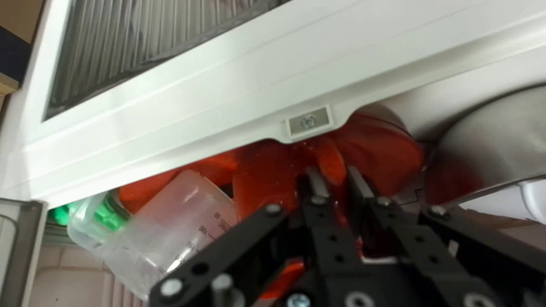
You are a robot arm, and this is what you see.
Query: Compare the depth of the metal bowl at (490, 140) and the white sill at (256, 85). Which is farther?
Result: The metal bowl.
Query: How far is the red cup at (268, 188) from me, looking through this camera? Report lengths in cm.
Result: 17.5 centimeters.
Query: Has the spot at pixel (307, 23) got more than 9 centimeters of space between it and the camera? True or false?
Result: True.
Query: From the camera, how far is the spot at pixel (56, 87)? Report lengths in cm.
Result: 25.2 centimeters.
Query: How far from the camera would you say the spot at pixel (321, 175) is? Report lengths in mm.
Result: 158 millimeters.
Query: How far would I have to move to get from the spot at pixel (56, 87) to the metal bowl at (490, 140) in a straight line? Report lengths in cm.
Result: 32.9 centimeters.
